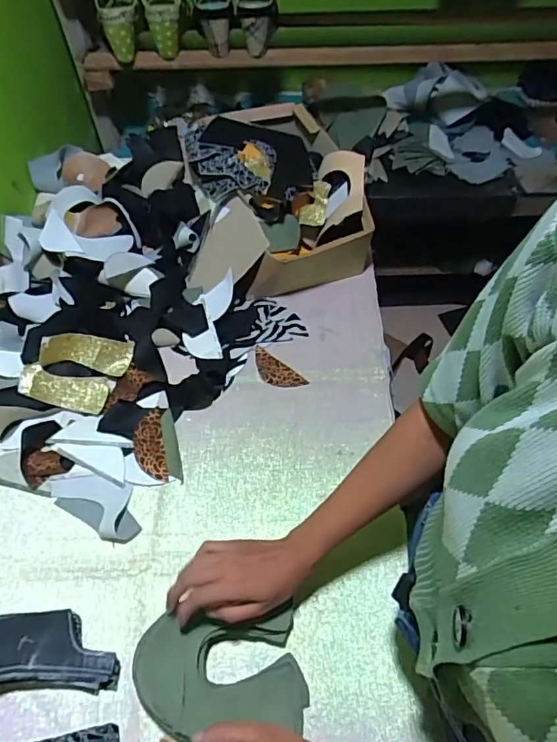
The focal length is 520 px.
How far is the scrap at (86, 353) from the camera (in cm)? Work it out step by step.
Opposite edges: (41, 347), (132, 360)
Actual size ≈ 13.2 cm
Apparent size = √((132 − 41)² + (360 − 347)²) = 92 px
Depth = focal length × actual size ÷ apparent size = 520 × 13.2 ÷ 92 = 74.6 cm
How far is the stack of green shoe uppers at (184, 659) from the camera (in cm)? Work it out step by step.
Opposite edges: (132, 676), (304, 677)
Actual size ≈ 18.3 cm
Apparent size = √((304 − 132)² + (677 − 676)²) = 172 px
Depth = focal length × actual size ÷ apparent size = 520 × 18.3 ÷ 172 = 55.3 cm
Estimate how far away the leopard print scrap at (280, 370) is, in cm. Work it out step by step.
Opposite edges: (256, 348), (307, 384)
Actual size ≈ 9.4 cm
Apparent size = √((307 − 256)² + (384 − 348)²) = 62 px
Depth = focal length × actual size ÷ apparent size = 520 × 9.4 ÷ 62 = 78.8 cm
